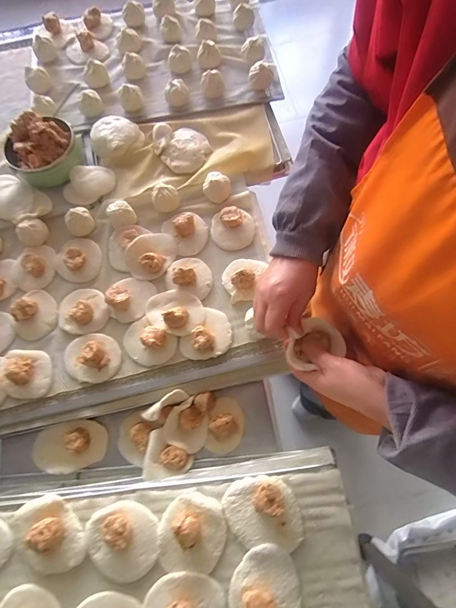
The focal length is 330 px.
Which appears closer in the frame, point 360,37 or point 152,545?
point 360,37

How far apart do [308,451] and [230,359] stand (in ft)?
0.622

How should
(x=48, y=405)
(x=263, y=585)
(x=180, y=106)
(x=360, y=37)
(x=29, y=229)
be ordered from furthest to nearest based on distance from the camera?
(x=180, y=106) > (x=29, y=229) > (x=48, y=405) > (x=263, y=585) > (x=360, y=37)

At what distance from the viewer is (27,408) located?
57.9 centimetres

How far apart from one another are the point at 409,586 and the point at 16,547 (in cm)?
116.5

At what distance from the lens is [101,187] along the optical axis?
704 mm

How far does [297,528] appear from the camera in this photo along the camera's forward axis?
45.3cm

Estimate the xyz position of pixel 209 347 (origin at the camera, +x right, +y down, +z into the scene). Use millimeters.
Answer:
(-32, 75, 572)

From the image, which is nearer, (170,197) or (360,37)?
(360,37)

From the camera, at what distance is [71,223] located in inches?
26.12

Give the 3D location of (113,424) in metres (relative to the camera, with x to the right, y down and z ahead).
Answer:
(-0.205, 0.215, 0.597)

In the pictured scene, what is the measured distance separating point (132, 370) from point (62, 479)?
22.6cm

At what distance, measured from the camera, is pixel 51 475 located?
580 mm

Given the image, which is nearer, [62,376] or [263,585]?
[263,585]

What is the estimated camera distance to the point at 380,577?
1.021 meters

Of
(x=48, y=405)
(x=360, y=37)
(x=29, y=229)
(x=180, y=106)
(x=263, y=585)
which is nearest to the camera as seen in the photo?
(x=360, y=37)

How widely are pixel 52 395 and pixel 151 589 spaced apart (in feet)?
1.089

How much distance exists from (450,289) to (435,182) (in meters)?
0.074

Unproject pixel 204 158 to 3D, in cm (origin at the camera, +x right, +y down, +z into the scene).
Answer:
(-4.9, -30.9, 70.8)

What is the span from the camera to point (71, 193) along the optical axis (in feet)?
2.280

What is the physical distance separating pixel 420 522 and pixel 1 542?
1271mm

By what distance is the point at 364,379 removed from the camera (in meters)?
0.378

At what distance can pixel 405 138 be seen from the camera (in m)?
0.255
